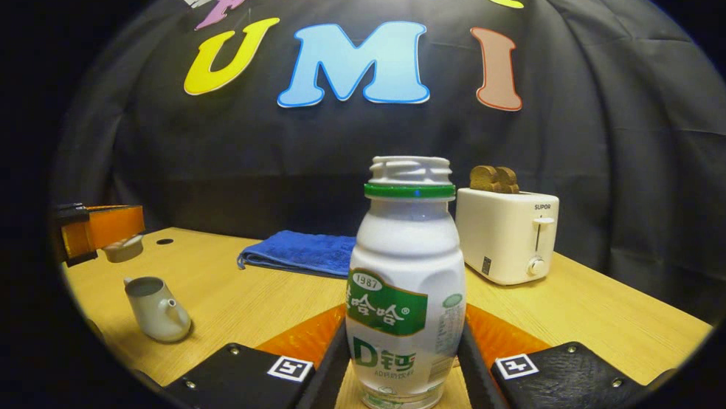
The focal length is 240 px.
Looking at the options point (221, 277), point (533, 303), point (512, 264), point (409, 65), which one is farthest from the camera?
point (409, 65)

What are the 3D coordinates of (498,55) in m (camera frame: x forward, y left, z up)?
(0.431, -0.343, 0.464)

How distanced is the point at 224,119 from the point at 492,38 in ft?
2.552

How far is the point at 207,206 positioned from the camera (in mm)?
572

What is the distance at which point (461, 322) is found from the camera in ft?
0.302

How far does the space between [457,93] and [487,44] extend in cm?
23.1

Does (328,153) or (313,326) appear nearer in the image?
(313,326)

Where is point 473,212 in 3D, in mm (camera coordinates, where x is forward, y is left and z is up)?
(392, -200, -17)

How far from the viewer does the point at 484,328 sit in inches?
3.57

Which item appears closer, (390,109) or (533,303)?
(533,303)

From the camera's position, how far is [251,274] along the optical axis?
375 millimetres

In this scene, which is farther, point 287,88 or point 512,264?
point 287,88

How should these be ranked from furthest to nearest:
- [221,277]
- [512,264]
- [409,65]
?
1. [409,65]
2. [221,277]
3. [512,264]

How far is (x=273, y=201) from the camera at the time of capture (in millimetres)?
551

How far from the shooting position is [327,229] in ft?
1.828

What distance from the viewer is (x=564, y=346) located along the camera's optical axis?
0.164ft

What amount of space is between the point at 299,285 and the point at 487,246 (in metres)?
0.317

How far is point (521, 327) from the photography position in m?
0.198

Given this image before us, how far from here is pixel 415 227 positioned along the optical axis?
0.284 ft

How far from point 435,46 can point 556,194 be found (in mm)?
546

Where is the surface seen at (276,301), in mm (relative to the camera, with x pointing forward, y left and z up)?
(293, 129, -154)

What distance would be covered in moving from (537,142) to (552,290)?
1.409 ft

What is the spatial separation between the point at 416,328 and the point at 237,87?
0.681m
